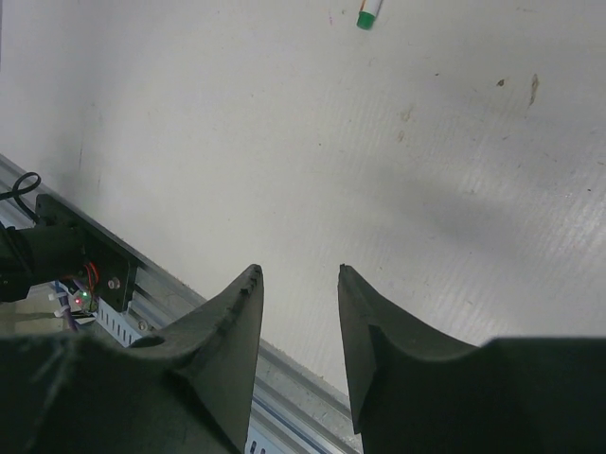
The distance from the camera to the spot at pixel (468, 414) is 0.041 metres.
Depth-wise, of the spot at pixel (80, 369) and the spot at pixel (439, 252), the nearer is the spot at pixel (80, 369).
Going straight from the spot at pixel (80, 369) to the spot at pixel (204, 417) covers 0.036 metres.
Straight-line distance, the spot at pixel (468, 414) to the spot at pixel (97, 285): 0.458 metres.
